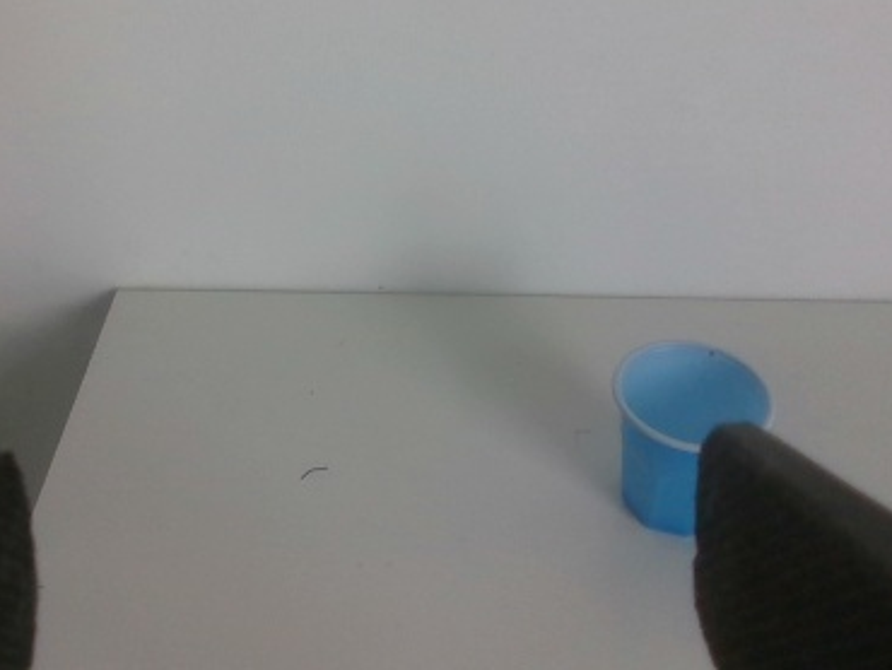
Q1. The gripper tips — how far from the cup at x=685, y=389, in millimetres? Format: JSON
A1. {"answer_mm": 442}

